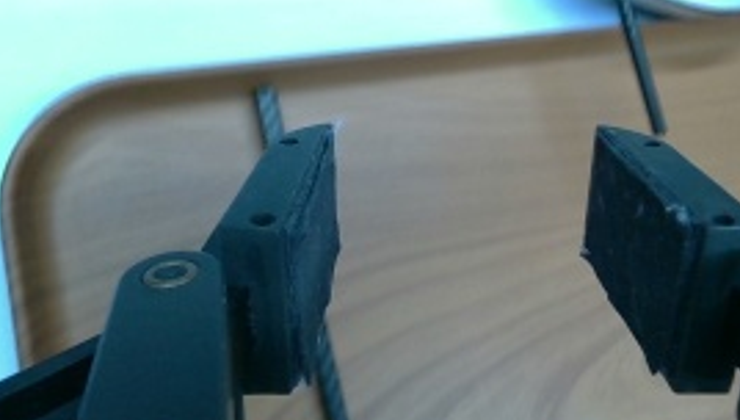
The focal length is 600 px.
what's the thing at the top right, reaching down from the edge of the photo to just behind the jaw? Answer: a thin dark stick, maybe a chopstick
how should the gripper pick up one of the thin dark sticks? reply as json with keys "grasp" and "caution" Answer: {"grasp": "close the jaws gently across the stick near its middle", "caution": "it's thin and could roll or slip, so check the grip before lifting"}
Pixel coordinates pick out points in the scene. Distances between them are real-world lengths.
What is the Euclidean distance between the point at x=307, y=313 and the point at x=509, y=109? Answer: 13.9 centimetres
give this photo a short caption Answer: open gripper above a wooden tray
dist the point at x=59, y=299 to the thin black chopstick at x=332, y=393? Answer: 7.2 centimetres
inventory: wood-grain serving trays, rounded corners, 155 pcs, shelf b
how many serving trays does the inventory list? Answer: 155 pcs
